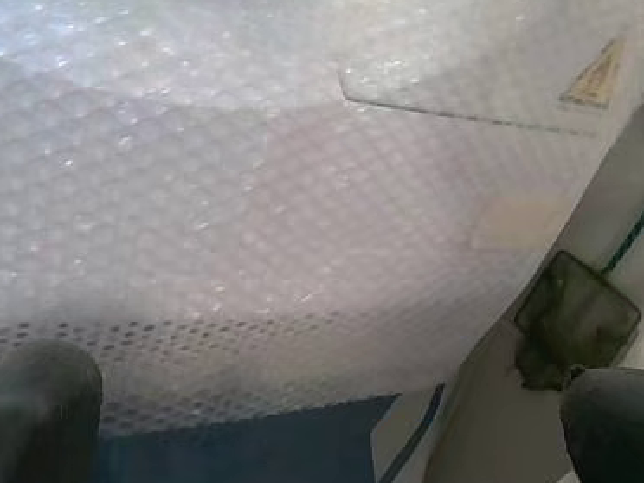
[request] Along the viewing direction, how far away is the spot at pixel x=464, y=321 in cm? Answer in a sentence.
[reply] The camera is separated from the spot at pixel x=464, y=321 by 44.6 cm.
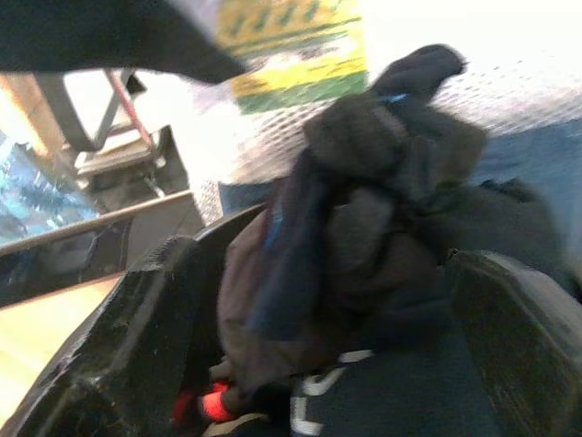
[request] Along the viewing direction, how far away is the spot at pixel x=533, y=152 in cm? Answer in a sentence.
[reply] The camera is separated from the spot at pixel x=533, y=152 by 28.9 cm.
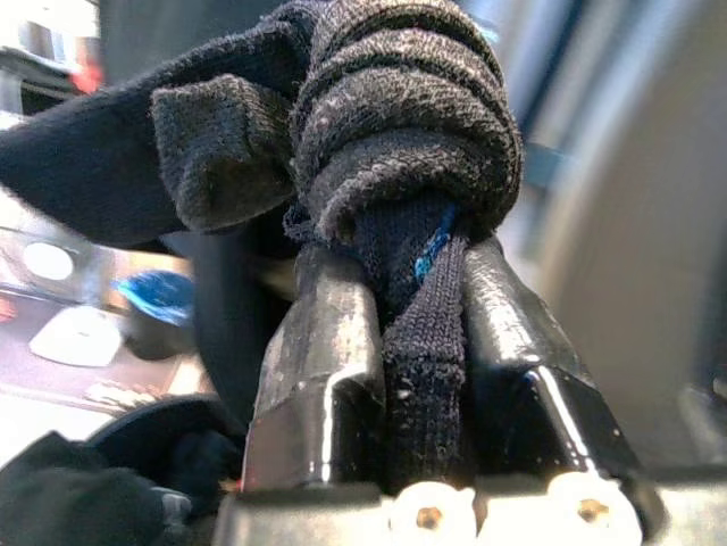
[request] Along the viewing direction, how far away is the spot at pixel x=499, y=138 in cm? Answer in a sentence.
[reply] The camera is separated from the spot at pixel x=499, y=138 by 7.4 cm.
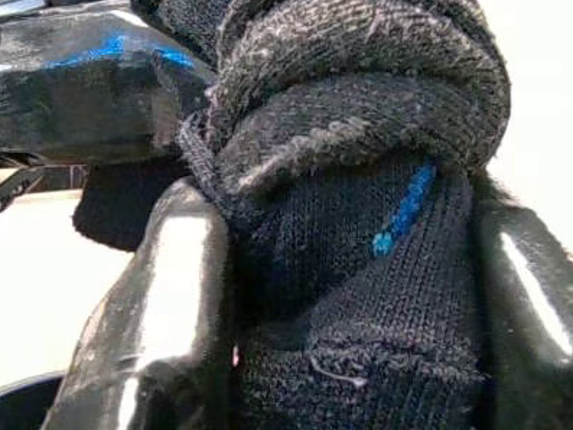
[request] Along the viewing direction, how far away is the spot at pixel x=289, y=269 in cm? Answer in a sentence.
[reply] The camera is separated from the spot at pixel x=289, y=269 by 7.5 cm.
